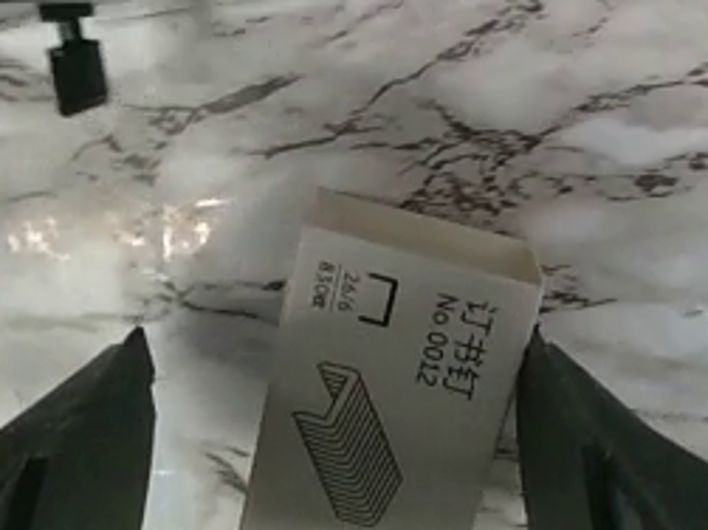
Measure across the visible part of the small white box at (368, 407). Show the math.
Real size ~ 2.9 cm
Edge pixels: (271, 382), (495, 440)
Apparent size = sqrt((495 - 271)**2 + (440 - 382)**2) = 231 px
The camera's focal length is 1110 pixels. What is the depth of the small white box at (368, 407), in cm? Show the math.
Distance = focal length * real size / apparent size = 1110 * 2.9 / 231 = 13.9 cm
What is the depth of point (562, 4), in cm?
13.6
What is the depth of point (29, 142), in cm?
15.5
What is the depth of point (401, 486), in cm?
14.4
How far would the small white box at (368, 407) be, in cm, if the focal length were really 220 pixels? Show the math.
Distance = focal length * real size / apparent size = 220 * 2.9 / 231 = 2.8 cm
